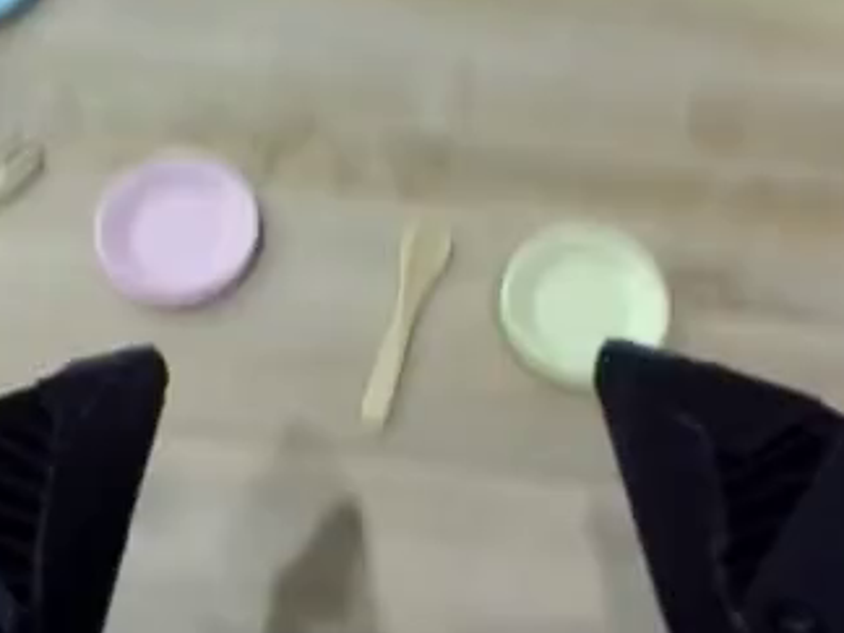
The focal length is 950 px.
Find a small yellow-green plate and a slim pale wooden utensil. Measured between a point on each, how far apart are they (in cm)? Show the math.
Small yellow-green plate: pixel (584, 303), depth: about 45.3 cm
Slim pale wooden utensil: pixel (407, 324), depth: about 45.2 cm
Gap in the image plane: about 8.5 cm
Depth gap = 45.3 - 45.2 = 0.1 cm
Distance = sqrt(gap in the image plane^2 + depth gap^2) = sqrt(8.5^2 + 0.1^2) = 8.5 cm
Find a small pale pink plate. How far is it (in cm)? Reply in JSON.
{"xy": [175, 230], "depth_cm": 46.5}
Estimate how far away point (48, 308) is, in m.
0.455
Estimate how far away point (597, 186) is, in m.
0.485
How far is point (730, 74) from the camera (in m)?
0.513
